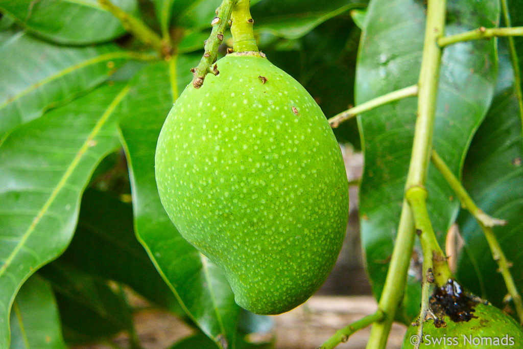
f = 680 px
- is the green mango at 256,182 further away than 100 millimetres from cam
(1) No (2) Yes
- 2
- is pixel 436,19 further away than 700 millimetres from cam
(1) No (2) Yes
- 1
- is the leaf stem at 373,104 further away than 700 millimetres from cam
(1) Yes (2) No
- 2
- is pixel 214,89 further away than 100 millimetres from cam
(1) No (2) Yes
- 2
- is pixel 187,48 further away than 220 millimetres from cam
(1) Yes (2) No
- 1
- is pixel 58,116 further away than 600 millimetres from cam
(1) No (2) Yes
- 1
